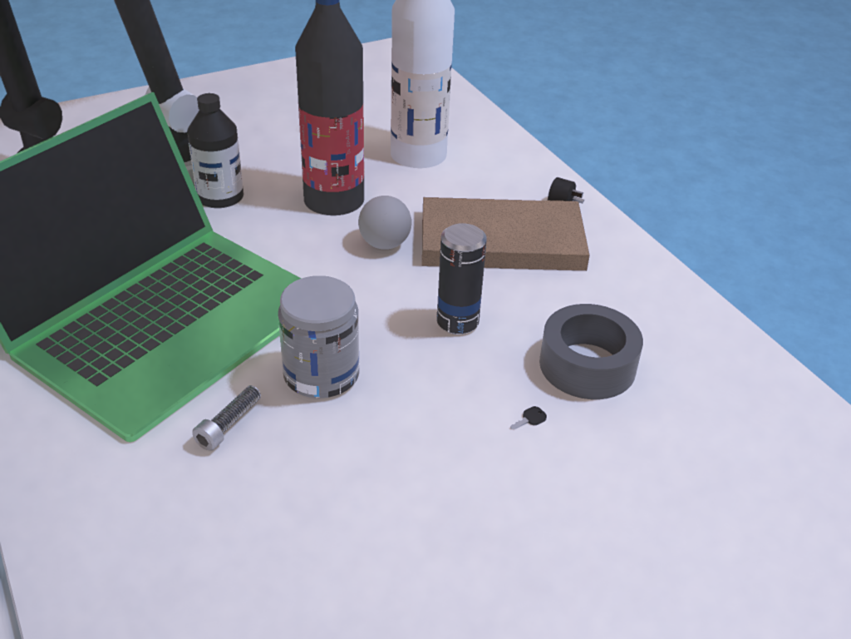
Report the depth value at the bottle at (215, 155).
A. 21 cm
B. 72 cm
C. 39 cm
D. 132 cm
D
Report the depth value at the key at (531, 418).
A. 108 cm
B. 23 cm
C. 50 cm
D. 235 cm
A
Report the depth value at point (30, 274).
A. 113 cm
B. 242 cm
A
